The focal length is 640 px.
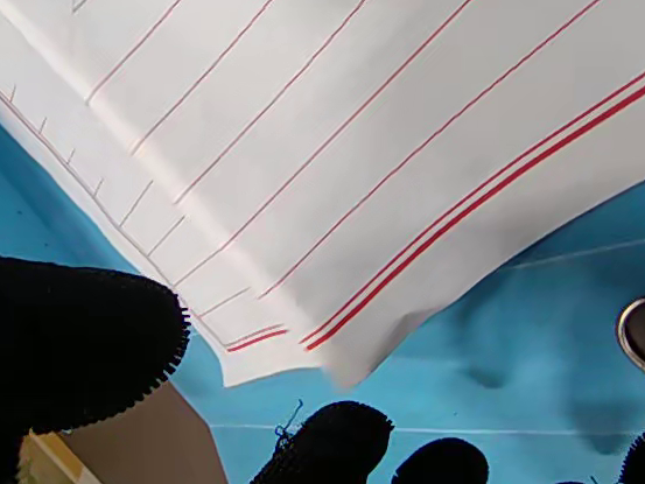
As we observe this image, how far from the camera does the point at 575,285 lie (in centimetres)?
15.8

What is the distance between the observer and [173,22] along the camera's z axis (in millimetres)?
146

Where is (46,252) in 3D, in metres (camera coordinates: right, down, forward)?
(-0.124, 0.005, 0.282)

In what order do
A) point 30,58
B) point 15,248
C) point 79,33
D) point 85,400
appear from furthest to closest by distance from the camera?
point 15,248
point 30,58
point 79,33
point 85,400

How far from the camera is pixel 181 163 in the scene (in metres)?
0.155

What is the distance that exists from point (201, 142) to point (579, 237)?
9.1 cm

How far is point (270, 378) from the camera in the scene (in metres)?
0.262

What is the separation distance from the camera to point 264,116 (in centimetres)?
14.9

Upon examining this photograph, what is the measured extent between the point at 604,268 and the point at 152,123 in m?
0.112

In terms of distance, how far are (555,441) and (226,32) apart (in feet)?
0.497

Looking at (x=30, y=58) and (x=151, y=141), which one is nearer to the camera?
(x=151, y=141)

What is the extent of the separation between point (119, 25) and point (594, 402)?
158mm

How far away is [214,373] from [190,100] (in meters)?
0.161

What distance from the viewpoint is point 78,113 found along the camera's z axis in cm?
22.0

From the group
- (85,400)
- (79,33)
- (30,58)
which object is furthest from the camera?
(30,58)

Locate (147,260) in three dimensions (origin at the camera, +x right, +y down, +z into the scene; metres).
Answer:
(-0.071, 0.008, 0.255)

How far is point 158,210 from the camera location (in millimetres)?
230

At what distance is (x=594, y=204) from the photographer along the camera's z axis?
0.138 m

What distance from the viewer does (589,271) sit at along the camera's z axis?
154 mm

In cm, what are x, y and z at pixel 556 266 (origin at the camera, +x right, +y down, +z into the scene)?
(5.7, 0.6, 15.8)

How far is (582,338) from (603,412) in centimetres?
2.8

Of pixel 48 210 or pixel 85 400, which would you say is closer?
pixel 85 400
